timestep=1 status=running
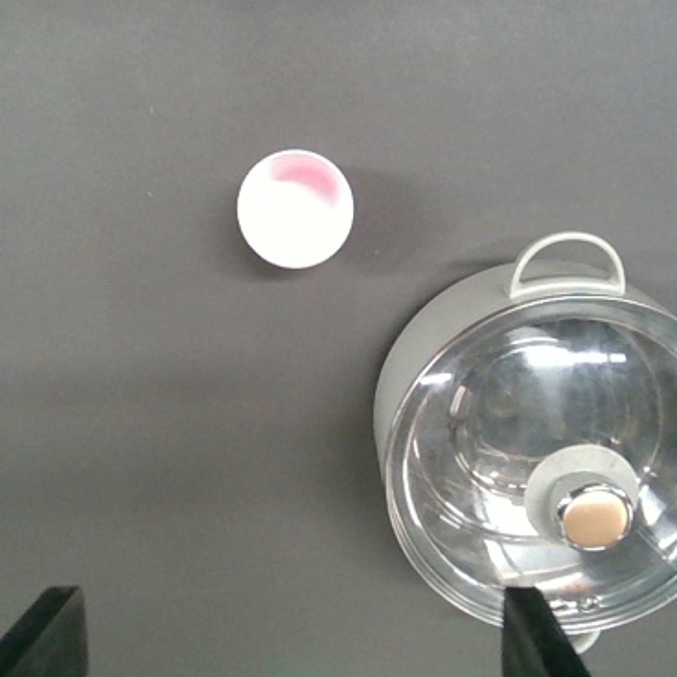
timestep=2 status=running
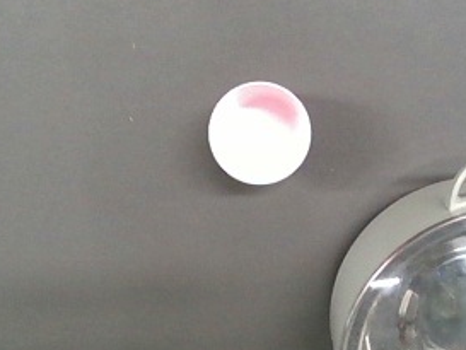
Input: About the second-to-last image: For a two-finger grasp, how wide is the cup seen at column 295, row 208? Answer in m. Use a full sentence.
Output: The estimated width of the cup seen at column 295, row 208 is 0.081 m.
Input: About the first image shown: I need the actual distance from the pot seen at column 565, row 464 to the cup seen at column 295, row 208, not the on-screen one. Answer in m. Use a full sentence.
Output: The estimated distance from the cup seen at column 295, row 208 to the pot seen at column 565, row 464 is 0.254 m.
